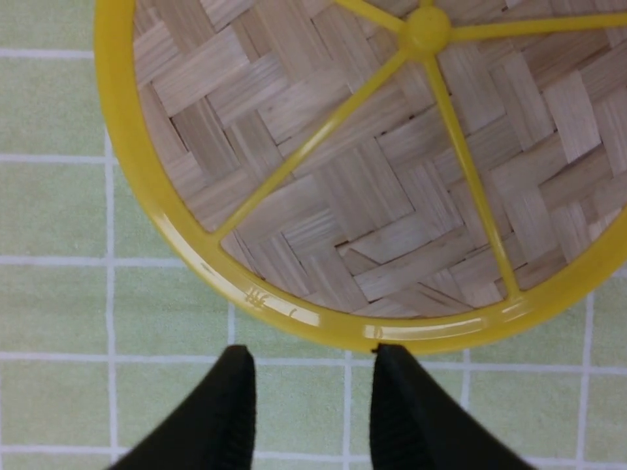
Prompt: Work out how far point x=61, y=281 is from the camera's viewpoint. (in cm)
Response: 22.8 cm

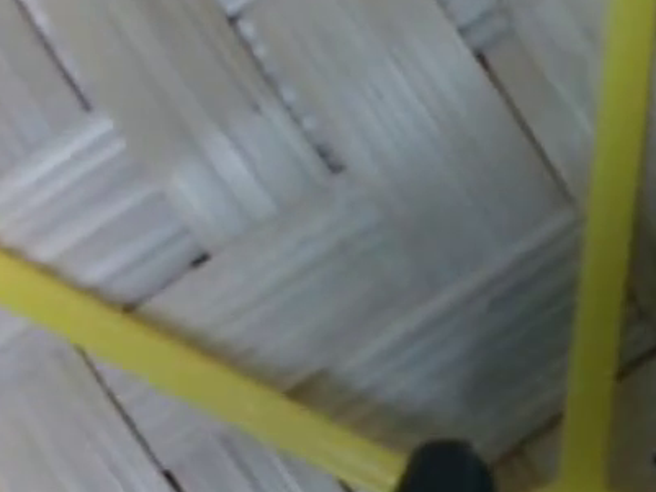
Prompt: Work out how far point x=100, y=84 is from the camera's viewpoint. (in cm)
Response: 14.1 cm

